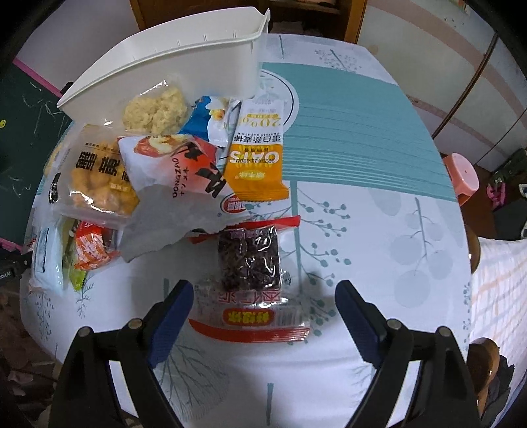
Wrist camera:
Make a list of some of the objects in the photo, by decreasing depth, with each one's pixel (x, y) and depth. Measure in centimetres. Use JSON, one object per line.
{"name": "orange oats bar package", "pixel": [253, 170], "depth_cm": 14.3}
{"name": "red clear snack package", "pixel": [253, 296], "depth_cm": 12.2}
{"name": "white red snack bag", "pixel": [180, 189], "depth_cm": 9.9}

